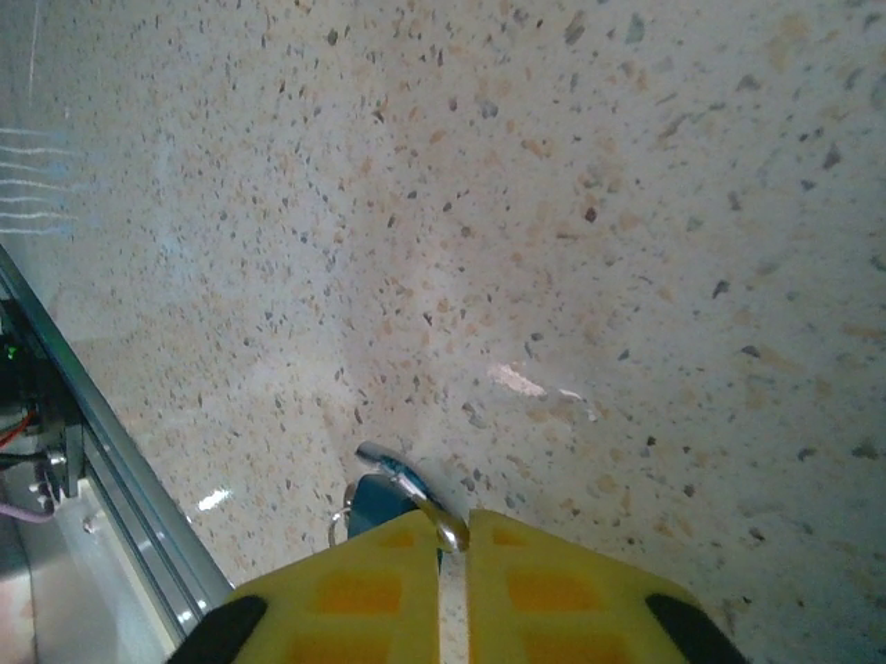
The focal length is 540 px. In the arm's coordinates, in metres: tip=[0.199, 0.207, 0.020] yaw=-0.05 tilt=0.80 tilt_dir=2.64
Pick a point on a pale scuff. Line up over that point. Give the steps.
Pale scuff: at (519, 381)
Going straight down, the gripper lands at: (503, 510)
Gap right in the image ≈ 0.004 m
Gap up in the image ≈ 0.025 m
Image right, in the arm's axes = (cos(yaw), sin(yaw)) = (cos(-0.05), sin(-0.05)) = (0.999, -0.050)
Image up, in the arm's axes = (-sin(yaw), cos(yaw)) = (0.050, 0.999)
Move = gap right × image right + gap up × image up = 0.004 × (0.999, -0.050) + 0.025 × (0.050, 0.999) = (0.005, 0.025) m
Target = tip + move = (0.199, 0.207) + (0.005, 0.025) = (0.204, 0.232) m
Length of the move = √(0.005² + 0.025²) = 0.025 m
Lined up before moving (within 0.02 m)? 0.025 ≥ 0.02, so no
